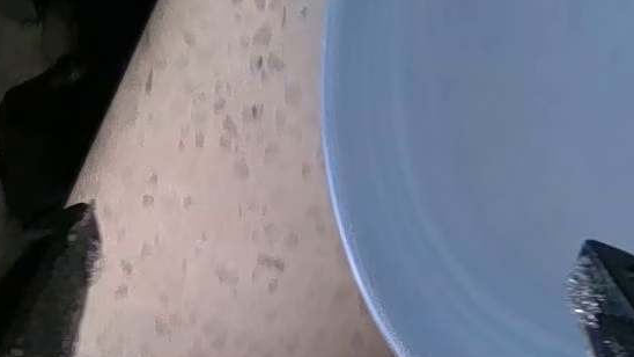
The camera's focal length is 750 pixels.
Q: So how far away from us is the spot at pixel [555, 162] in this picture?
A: Approx. 6.8 inches
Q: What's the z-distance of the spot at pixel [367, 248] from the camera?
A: Approx. 5.6 inches
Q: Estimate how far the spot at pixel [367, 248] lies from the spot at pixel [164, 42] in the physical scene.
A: Approx. 2.1 inches
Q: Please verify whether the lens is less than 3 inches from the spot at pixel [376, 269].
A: No
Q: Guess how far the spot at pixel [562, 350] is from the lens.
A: Approx. 7.2 inches
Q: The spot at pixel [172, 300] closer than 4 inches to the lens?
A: No
